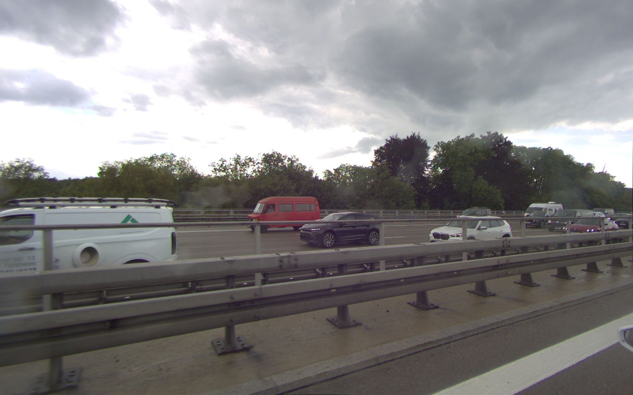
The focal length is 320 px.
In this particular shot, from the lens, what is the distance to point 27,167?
206 feet

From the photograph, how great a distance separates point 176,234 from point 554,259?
8022mm

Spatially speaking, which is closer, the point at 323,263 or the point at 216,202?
the point at 323,263

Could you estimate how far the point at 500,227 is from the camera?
15.4 m

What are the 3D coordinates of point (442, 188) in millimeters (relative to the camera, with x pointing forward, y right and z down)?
(67734, 25708, -2217)

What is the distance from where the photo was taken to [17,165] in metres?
63.7

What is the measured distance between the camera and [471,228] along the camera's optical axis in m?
14.4

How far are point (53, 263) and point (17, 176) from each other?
83.0 metres

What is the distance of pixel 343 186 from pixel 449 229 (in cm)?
4520

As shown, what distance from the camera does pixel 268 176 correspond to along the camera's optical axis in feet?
162

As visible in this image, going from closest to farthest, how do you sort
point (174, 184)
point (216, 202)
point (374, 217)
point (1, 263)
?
point (374, 217)
point (1, 263)
point (216, 202)
point (174, 184)

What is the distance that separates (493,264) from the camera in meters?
4.99

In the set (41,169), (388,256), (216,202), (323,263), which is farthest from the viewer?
(41,169)

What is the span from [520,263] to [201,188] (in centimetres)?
3767

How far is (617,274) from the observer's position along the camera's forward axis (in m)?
6.66

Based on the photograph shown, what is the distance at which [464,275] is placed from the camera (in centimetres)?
451

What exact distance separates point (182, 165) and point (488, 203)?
62.4 metres

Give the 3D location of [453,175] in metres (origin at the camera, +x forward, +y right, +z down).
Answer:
(60.42, 25.12, -4.40)

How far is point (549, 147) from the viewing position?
254 feet

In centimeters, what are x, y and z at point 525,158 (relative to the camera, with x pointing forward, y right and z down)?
(7636, 4854, -943)

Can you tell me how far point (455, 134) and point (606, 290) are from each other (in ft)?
223

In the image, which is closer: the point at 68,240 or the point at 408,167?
the point at 68,240

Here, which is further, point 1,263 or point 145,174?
point 145,174
